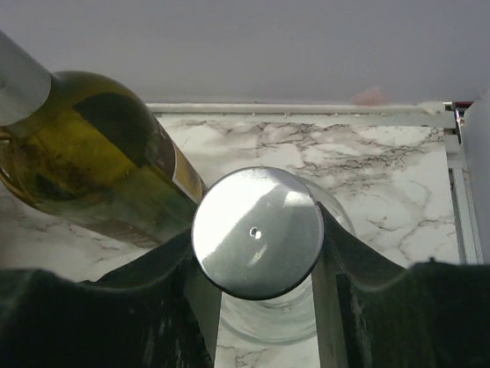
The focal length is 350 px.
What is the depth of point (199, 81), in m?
0.362
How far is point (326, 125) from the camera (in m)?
0.374
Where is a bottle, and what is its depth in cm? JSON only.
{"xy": [89, 157], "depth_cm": 15.0}
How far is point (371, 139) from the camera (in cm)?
36.5
